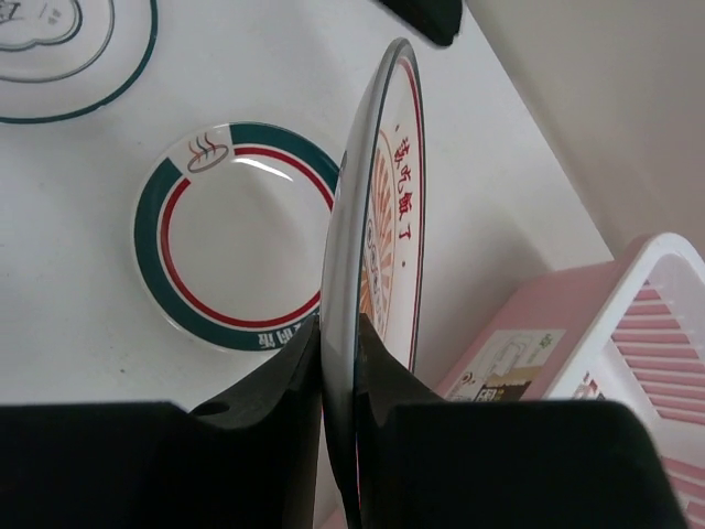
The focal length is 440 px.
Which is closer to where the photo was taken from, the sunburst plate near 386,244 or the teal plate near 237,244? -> The sunburst plate
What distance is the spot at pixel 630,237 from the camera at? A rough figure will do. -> 529 millimeters
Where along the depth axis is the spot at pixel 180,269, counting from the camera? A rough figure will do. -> 319 millimeters
